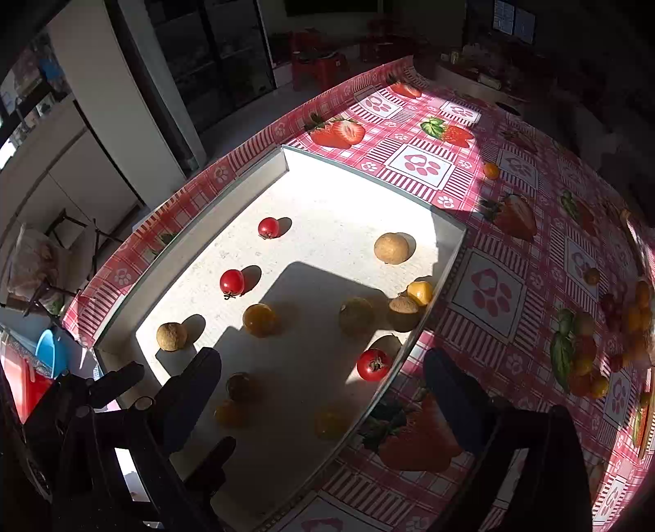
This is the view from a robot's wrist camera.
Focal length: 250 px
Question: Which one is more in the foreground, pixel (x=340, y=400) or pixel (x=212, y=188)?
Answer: Pixel (x=340, y=400) is in front.

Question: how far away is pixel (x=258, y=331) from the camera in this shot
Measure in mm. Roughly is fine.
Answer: About 173 millimeters from the camera.

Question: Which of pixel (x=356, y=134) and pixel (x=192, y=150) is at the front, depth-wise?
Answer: Pixel (x=356, y=134) is nearer.

